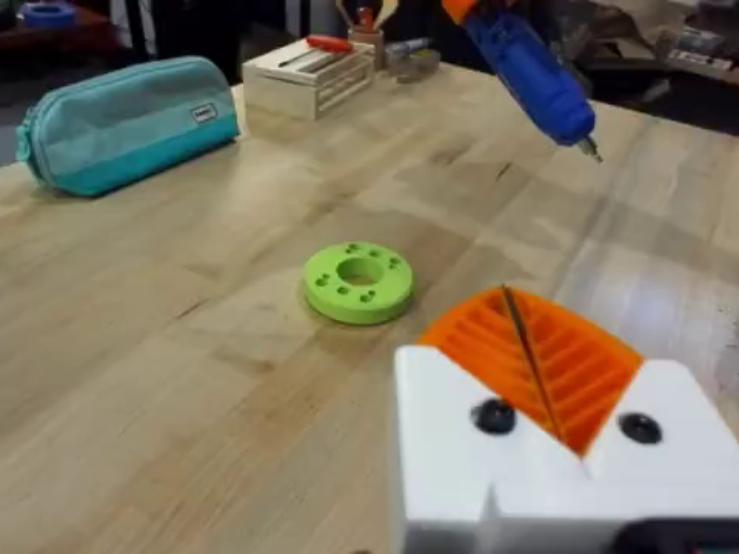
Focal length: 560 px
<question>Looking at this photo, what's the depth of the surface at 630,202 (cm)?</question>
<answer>Maybe 62.1 centimeters.</answer>
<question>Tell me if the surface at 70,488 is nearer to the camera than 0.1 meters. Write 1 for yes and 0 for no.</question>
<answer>0</answer>
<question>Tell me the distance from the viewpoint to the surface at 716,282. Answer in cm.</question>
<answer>It's about 50.8 centimeters away.</answer>
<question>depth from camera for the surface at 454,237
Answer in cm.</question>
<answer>Roughly 53.6 centimeters from the viewpoint.</answer>
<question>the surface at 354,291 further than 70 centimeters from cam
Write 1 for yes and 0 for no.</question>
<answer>0</answer>
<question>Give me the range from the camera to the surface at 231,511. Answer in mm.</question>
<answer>Somewhere near 298 millimeters.</answer>
